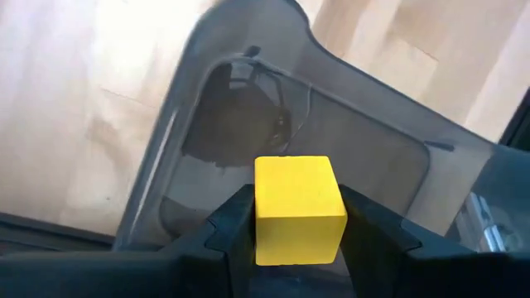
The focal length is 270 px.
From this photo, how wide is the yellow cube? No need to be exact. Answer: 1 inch
